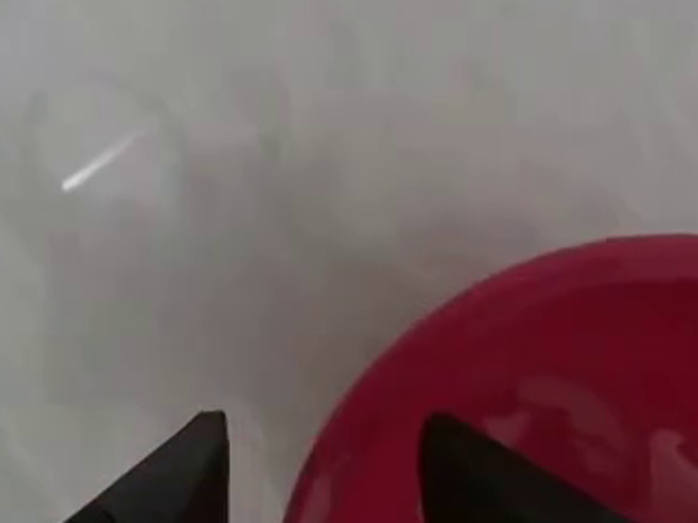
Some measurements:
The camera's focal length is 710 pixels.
Q: How much more distant than pixel (589, 517) is the red-magenta bowl located at (642, 460) (inches)? If something is missing from the image, reply "NOT_FOUND".
A: 2.4 in
